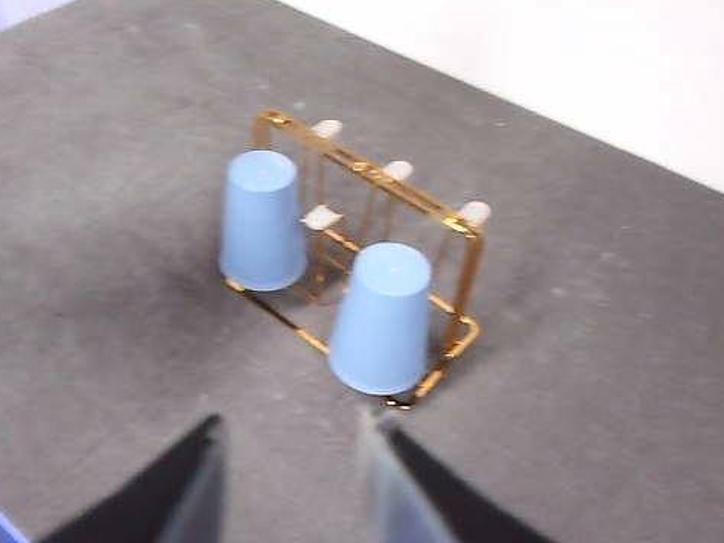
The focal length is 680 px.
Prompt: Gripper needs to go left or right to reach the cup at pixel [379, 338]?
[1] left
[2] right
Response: [2] right

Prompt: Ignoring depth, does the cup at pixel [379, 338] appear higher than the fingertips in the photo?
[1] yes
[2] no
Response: [1] yes

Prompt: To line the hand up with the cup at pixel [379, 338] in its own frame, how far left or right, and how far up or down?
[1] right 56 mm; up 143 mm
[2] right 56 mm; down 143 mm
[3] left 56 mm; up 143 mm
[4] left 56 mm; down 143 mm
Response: [2] right 56 mm; down 143 mm

